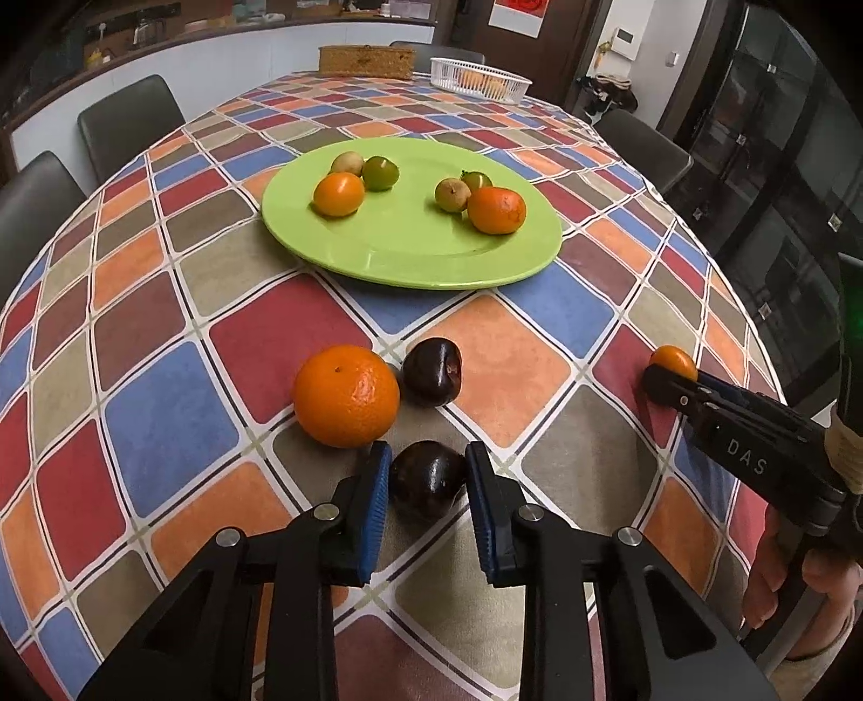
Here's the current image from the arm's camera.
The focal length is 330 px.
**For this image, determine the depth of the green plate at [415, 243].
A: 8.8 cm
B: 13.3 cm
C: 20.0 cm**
C

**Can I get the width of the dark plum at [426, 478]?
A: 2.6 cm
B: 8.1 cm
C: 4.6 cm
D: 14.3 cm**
A

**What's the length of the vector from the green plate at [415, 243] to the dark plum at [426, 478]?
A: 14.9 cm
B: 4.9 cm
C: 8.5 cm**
A

